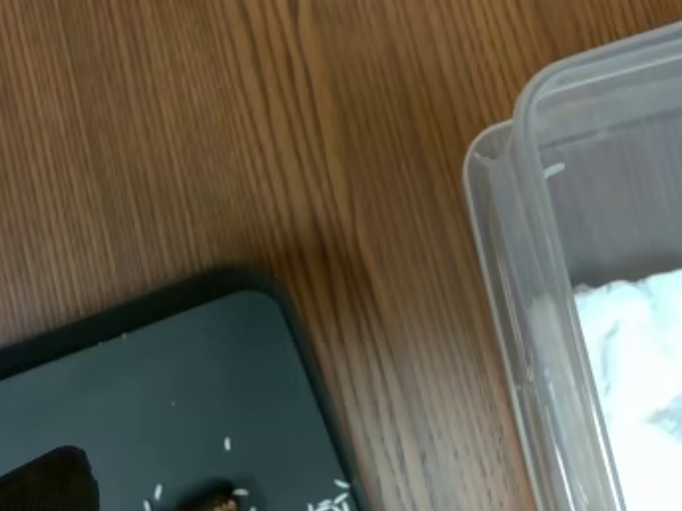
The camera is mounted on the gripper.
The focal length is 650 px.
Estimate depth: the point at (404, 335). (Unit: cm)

29.1 cm, roughly.

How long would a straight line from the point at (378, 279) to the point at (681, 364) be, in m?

Looks like 0.135 m.

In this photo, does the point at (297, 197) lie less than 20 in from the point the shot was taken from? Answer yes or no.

Yes.

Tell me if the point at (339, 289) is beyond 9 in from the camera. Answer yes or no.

Yes.

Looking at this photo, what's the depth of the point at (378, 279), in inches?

Looks like 11.5 in.

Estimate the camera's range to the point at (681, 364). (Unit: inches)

The camera is 10.2 in from the point at (681, 364).

